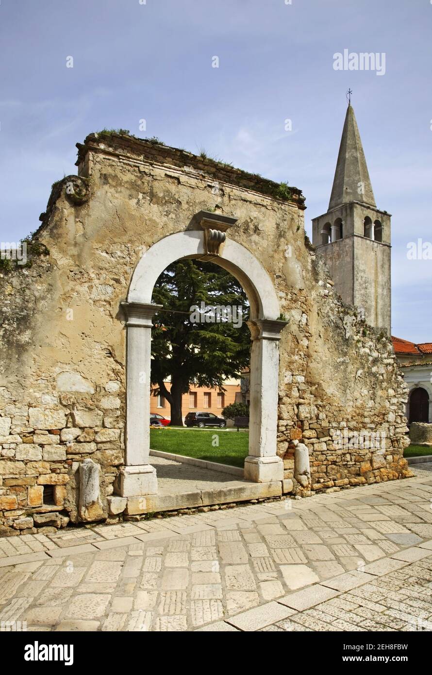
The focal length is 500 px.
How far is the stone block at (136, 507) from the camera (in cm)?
579.7
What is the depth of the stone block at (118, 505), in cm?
571.1
